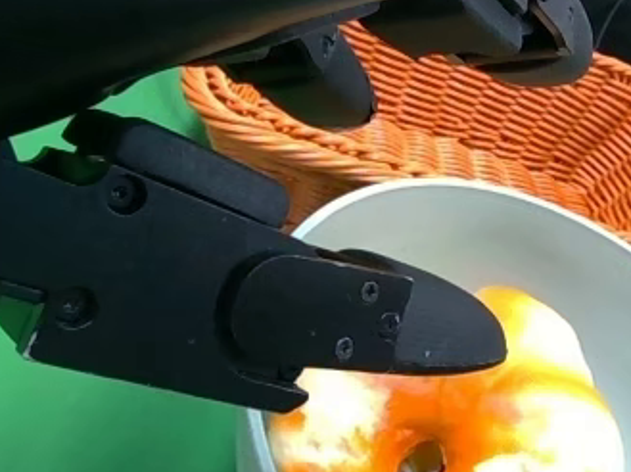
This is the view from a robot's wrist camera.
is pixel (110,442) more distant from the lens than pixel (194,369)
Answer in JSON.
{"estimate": true}
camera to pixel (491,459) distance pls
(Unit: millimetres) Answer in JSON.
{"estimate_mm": 212}
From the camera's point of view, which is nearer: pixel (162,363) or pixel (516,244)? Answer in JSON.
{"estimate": "pixel (162,363)"}
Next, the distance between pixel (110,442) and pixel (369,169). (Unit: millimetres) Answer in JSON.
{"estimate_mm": 132}
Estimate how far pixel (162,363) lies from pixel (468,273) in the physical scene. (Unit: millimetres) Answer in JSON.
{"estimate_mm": 215}
